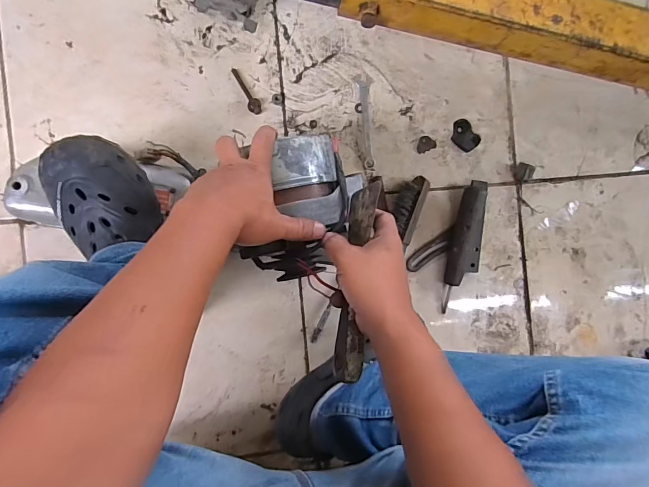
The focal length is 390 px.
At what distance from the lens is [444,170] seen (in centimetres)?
68.0

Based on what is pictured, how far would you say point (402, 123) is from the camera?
2.182ft

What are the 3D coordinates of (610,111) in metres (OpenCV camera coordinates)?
(0.524, -0.241, 0.713)

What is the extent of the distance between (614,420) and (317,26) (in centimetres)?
64.1

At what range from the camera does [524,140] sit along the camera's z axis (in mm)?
698

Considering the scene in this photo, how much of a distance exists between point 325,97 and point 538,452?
55.2 cm

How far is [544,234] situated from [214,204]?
632mm

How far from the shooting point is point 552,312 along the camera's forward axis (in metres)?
0.710

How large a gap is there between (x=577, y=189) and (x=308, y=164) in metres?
0.567

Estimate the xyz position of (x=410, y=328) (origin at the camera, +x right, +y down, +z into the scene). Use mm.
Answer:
(68, 68, 311)

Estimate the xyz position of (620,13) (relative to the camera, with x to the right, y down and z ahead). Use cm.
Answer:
(40.2, -31.2, 52.8)

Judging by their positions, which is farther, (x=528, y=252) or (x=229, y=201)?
(x=528, y=252)

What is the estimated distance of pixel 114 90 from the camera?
1.949 ft

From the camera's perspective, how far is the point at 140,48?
59.7cm

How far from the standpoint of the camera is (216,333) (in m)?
0.621

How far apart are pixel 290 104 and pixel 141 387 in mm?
526

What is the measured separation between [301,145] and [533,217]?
1.618 ft

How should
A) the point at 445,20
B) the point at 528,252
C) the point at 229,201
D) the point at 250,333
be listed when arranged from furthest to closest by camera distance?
1. the point at 528,252
2. the point at 250,333
3. the point at 445,20
4. the point at 229,201

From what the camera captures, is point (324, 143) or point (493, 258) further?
point (493, 258)

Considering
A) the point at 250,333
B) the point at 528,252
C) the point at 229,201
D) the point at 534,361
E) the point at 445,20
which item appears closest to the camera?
the point at 229,201

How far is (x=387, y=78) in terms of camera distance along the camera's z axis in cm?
65.9

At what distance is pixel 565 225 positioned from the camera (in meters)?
0.714

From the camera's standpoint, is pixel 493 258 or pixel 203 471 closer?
pixel 203 471
